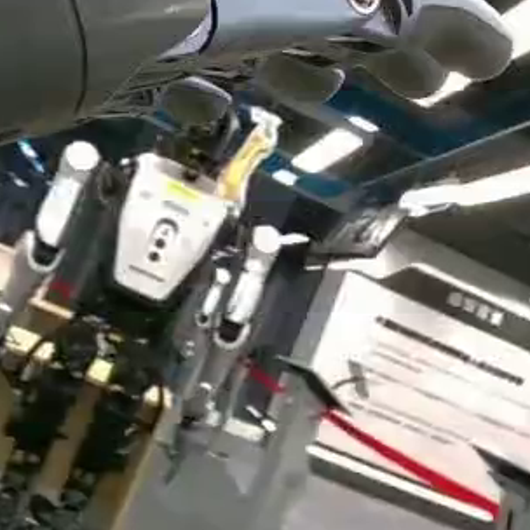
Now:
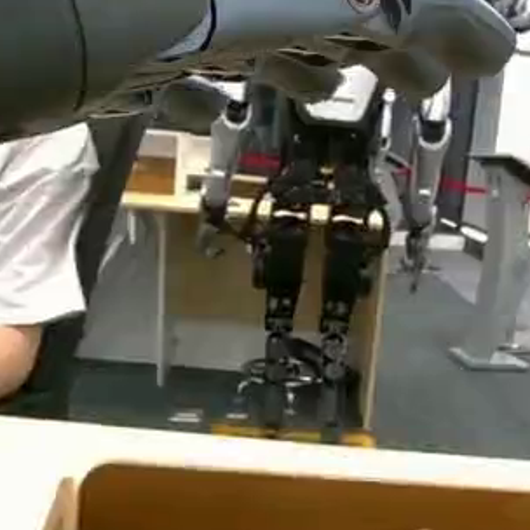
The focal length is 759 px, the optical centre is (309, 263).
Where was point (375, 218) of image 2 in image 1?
[152, 397]
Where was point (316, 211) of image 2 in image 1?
[95, 371]
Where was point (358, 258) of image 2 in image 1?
[119, 434]
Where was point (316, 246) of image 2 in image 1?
[84, 408]
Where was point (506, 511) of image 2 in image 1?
out of view
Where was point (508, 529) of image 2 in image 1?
out of view
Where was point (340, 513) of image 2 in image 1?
out of view
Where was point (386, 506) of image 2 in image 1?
out of view
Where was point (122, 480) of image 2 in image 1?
out of view
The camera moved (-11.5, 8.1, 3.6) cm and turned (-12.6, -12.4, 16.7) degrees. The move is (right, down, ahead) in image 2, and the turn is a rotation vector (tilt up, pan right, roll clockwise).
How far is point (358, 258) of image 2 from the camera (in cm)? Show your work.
Same point in image 1: (119, 434)
Lens distortion: small
Corrected for the turn = (119, 434) rotated by (12.6, 12.4, -16.7) degrees = (319, 285)
Disparity in x = 319 - 358 = -39 px
Pixels from centre = 319 - 309 = 10 px
Depth = (focal length · move right - pixels from centre · move ahead) / disparity = (759 · (-11.5) - 10 · 3.6) / (-39) = (-8728.5 - 36) / (-39) = -8764.5 / (-39) = 224.7 cm
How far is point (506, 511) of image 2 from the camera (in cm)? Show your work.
Same point in image 1: out of view, so can't triangulate
Depth by eye ≈ 21.8 cm
